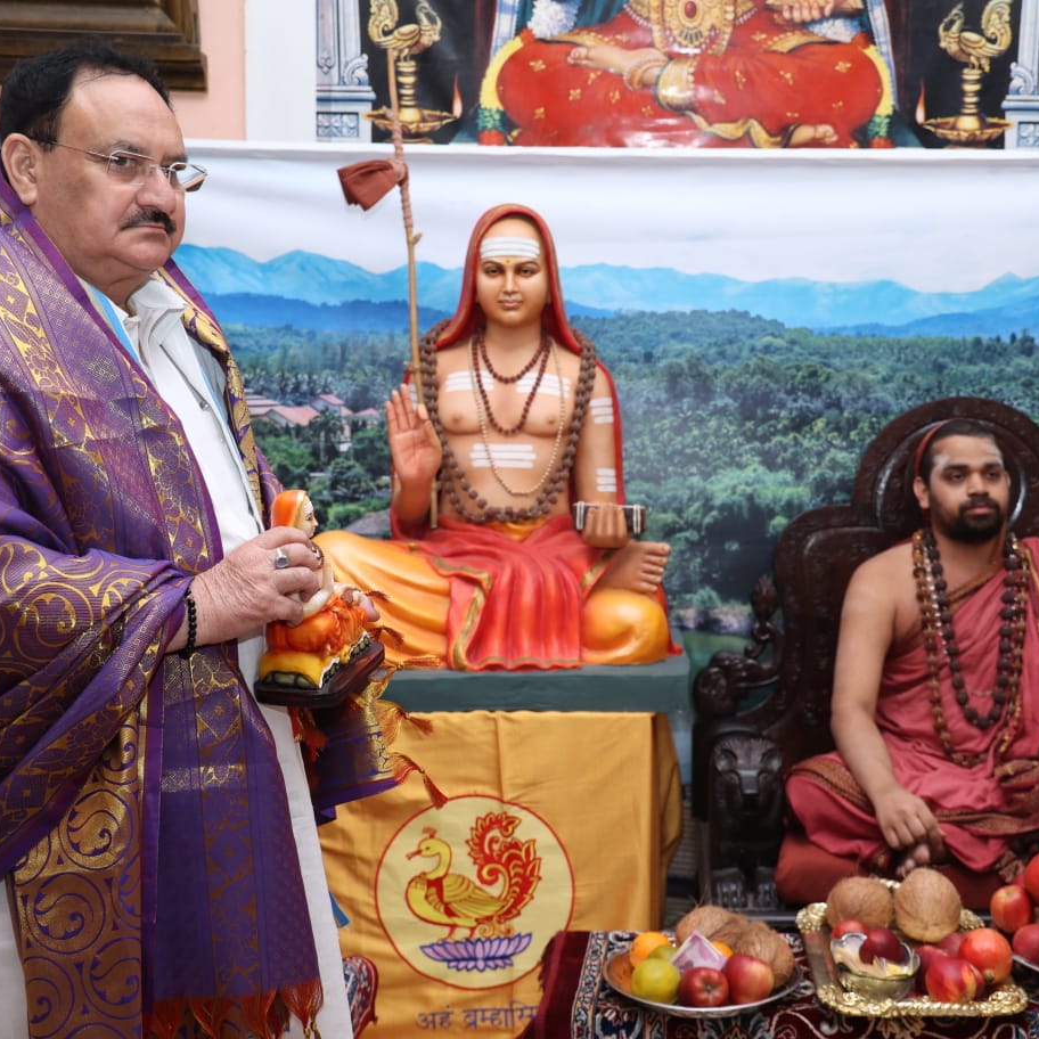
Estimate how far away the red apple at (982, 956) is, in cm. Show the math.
Opposite edges: (963, 934), (1008, 977)
Actual size ≈ 11.7 cm
Size in the image = √((1008 − 963)² + (977 − 934)²) = 62 px
Focal length ≈ 1340 px
Depth = focal length × actual size / size in the image = 1340 × 11.7 / 62 = 252.9 cm
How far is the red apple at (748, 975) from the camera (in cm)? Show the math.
Opposite edges: (722, 972), (773, 972)
Actual size ≈ 9.4 cm
Size in the image = 773 − 722 = 51 px
Depth = focal length × actual size / size in the image = 1340 × 9.4 / 51 = 247.0 cm
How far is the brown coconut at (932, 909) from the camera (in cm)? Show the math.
Opposite edges: (927, 867), (927, 943)
Actual size ≈ 15.7 cm
Size in the image = 943 − 867 = 76 px
Depth = focal length × actual size / size in the image = 1340 × 15.7 / 76 = 276.8 cm
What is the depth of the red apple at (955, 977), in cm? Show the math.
Opposite edges: (923, 980), (981, 980)
Actual size ≈ 10.4 cm
Size in the image = 981 − 923 = 58 px
Depth = focal length × actual size / size in the image = 1340 × 10.4 / 58 = 240.3 cm
